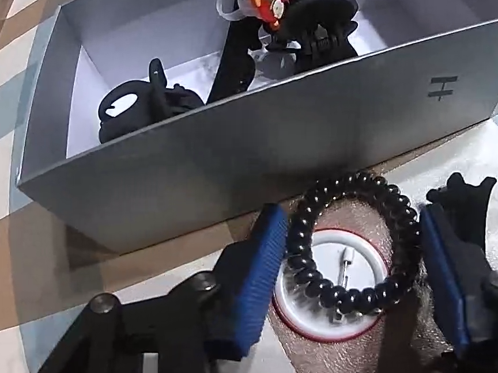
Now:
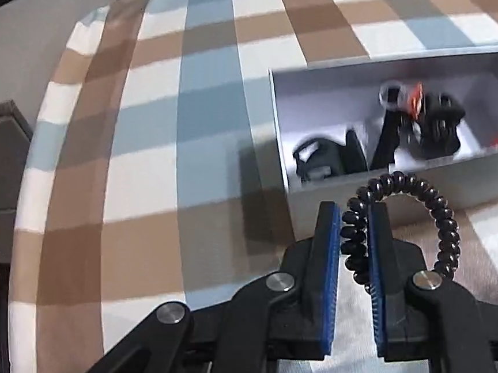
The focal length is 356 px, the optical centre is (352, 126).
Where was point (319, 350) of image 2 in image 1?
on the gripper
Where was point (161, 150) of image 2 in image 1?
[2, 142]
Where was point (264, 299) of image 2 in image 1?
on the gripper
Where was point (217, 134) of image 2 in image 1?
hidden
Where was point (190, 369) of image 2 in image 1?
on the gripper
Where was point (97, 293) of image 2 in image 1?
out of view
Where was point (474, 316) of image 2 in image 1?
on the gripper
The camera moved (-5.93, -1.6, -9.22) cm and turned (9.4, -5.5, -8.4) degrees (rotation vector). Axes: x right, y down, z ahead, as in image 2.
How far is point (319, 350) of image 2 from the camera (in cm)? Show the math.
In image 1: it moves with the camera, so can't triangulate
Depth ≈ 6.6 cm
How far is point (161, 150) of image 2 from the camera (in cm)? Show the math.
In image 1: (2, 142)
Lens distortion: too large to triangulate
Depth ≈ 25.6 cm
